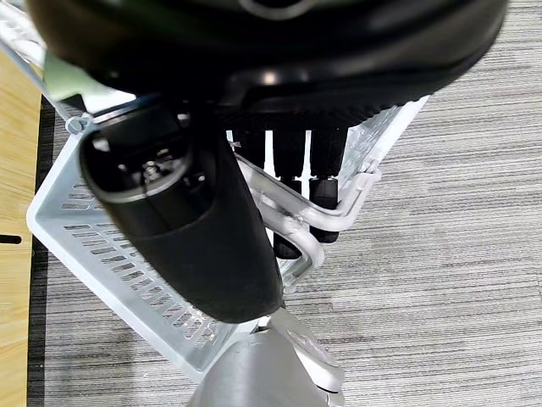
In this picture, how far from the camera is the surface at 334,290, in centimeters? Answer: That's 56.7 cm.
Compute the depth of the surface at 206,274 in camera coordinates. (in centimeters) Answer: Around 6.4 cm.
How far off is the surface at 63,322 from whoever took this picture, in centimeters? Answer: I'd estimate 58.1 cm.
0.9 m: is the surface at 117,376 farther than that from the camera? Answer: Nope
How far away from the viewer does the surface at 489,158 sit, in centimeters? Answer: The surface at 489,158 sits about 60.2 cm away.
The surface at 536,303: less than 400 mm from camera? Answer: Nope
